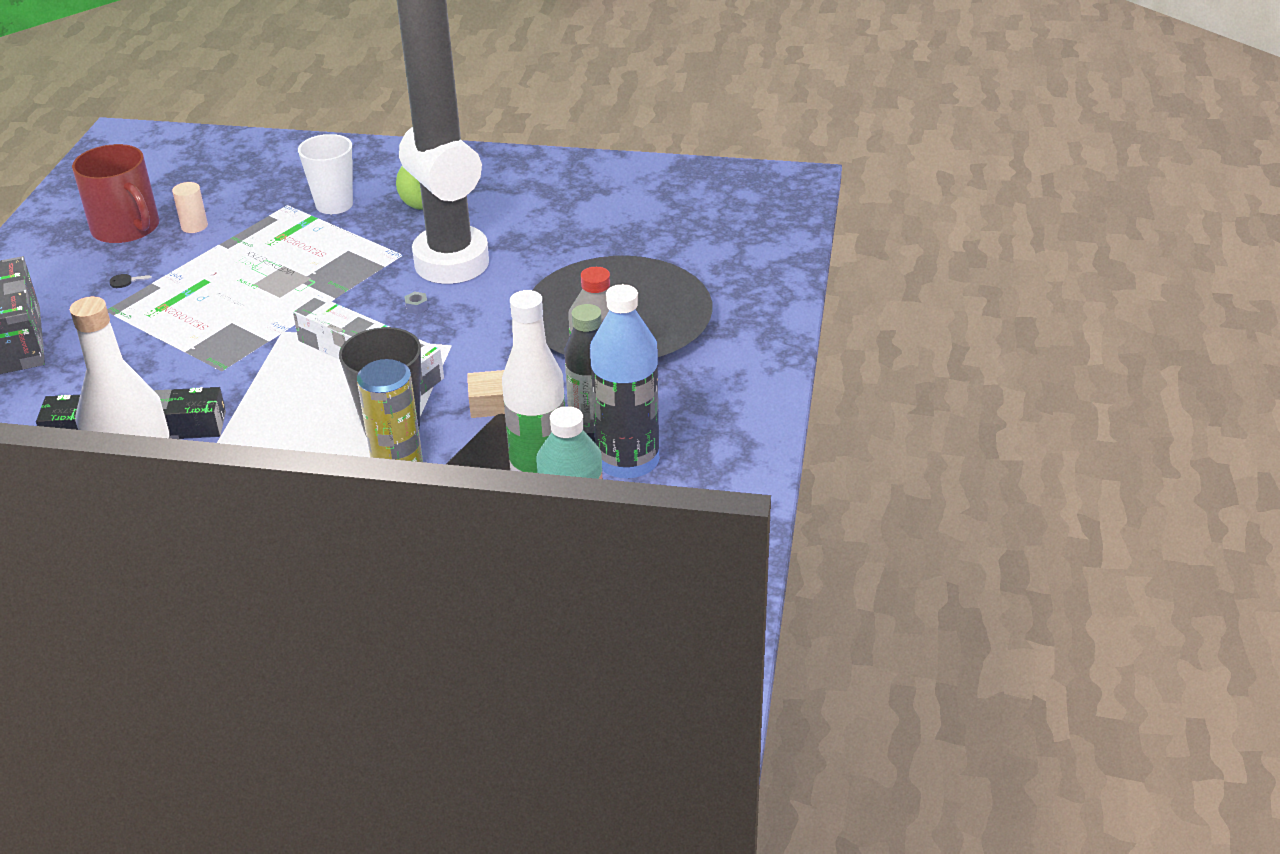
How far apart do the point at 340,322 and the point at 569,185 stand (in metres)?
0.45

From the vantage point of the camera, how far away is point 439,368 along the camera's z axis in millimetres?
1751

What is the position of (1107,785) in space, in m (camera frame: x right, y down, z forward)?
(0.651, 0.499, 2.184)

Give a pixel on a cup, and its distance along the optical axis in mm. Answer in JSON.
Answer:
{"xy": [329, 171], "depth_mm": 2000}

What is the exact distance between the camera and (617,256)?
75.51 inches

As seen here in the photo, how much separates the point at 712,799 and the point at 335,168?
45.22 inches

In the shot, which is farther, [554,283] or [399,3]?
[554,283]

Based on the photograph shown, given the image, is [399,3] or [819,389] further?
[819,389]

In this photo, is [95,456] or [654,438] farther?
[654,438]

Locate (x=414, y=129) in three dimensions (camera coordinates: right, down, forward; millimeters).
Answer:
(-261, -344, 1814)

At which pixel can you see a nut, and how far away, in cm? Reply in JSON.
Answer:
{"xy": [416, 302], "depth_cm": 186.1}

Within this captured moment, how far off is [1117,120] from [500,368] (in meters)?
2.37

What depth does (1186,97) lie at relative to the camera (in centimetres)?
374.7

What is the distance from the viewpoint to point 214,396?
169.1cm

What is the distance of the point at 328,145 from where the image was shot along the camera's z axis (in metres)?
2.04

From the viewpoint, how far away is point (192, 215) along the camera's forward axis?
200.4 centimetres

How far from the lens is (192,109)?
381.1 cm

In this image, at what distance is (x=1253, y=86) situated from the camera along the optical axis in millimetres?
3783

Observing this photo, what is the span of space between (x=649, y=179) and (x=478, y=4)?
234.1 centimetres
